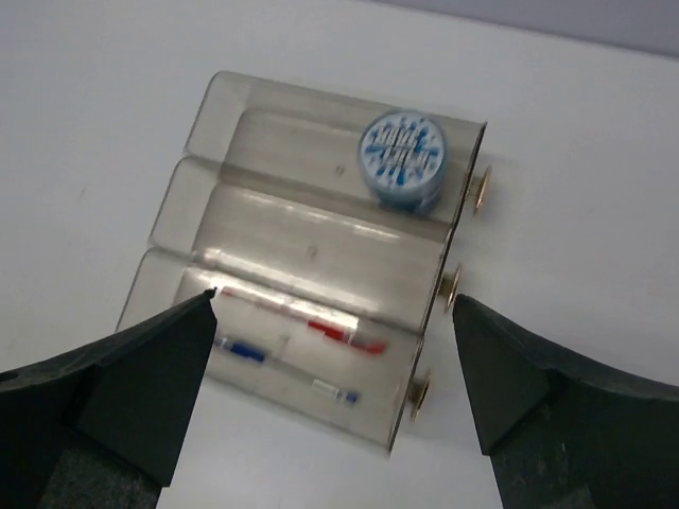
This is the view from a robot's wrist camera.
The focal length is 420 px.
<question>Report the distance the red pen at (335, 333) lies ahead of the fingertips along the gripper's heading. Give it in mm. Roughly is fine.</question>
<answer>90</answer>
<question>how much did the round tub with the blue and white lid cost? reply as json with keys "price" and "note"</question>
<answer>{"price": null, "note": "can't tell the price from the photo"}</answer>
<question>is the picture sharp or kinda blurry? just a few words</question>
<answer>a bit blurry and soft</answer>
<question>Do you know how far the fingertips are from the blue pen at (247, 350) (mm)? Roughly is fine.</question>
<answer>231</answer>
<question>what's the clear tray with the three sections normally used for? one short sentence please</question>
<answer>it's used for keeping small items sorted and organized.</answer>
